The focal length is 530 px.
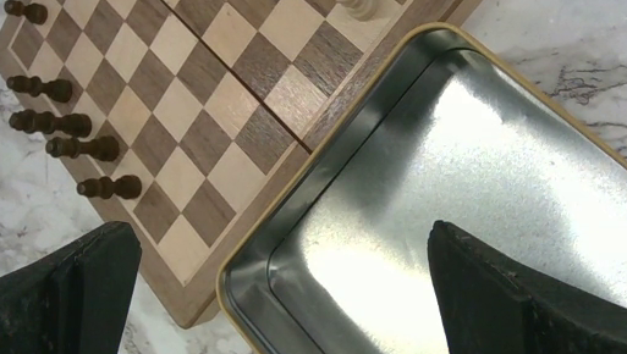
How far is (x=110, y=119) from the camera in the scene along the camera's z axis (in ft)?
1.177

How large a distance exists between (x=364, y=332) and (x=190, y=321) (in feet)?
0.360

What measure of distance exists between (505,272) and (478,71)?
185 mm

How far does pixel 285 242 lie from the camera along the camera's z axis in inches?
12.60

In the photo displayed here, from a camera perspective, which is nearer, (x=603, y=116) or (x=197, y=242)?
(x=603, y=116)

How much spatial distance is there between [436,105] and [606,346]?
0.727 ft

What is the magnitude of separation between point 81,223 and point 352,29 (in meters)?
0.268

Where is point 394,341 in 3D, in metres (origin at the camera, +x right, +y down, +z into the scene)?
(0.044, 0.090, 0.293)

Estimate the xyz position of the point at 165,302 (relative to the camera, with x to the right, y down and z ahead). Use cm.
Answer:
(-9.5, 8.0, 33.8)

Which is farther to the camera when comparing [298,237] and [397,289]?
[298,237]

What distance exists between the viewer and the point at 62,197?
0.419 metres

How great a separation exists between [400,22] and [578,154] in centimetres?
10.5

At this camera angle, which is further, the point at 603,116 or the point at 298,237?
the point at 298,237

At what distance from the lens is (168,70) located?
33.4cm

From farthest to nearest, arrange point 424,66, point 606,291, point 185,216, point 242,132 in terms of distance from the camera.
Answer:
point 185,216, point 242,132, point 424,66, point 606,291

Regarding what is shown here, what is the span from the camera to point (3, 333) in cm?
8.2

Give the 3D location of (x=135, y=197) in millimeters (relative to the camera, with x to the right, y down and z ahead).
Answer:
(-118, 13, 347)

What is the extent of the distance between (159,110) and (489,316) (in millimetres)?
278

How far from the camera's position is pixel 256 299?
302 millimetres

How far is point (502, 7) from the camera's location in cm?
26.6

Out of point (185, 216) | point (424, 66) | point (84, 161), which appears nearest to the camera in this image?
point (424, 66)

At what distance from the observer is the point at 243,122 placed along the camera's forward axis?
12.10 inches

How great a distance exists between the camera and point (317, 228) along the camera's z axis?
312 millimetres
